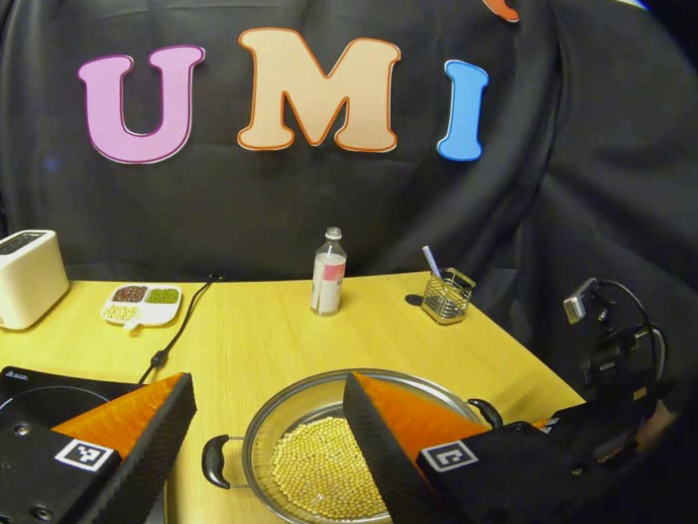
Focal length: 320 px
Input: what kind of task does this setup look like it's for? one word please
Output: cooking
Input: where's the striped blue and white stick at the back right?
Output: in the small wire basket
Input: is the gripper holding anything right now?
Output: no, its orange-padded jaws are open and there's nothing between them that it's gripping.
Input: Who's farther from the camera here, the bottle near 329,273 or the table near 252,344?
Output: That would be the bottle.
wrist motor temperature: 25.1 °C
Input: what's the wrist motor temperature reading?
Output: the wrist motor is reading 25.1 °C.
Input: depth of the black induction cooktop near 32,405
Output: It's 7.7 inches away.
Input: How far away does pixel 421,184 sit from the point where this was shot?
Output: 27.8 inches, roughly.
Input: So how far away from us is the steel pot near 281,408 in this picture?
Output: Approximately 11.5 inches.
